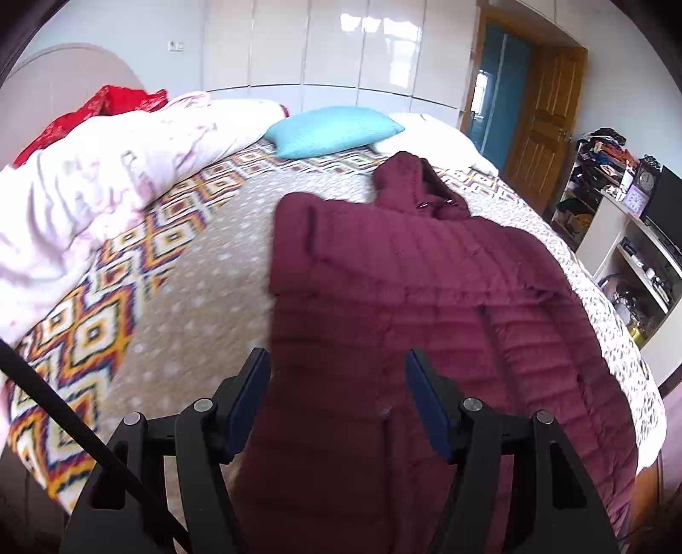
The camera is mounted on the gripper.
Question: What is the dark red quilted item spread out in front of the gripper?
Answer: It is a padded jacket with a hood.

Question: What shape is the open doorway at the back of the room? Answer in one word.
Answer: Rectangular

Question: Am I right that the white pillow located at column 431, row 140 is closer to the camera than the maroon quilted hooded jacket located at column 409, row 307, or not?
Answer: Nope.

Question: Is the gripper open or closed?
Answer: It is open.

Question: Tell me how far into the scene the teal pillow located at column 333, row 130 sits, measured from the camera. A rough figure will do. Answer in a sentence.
Answer: Its depth is about 69cm.

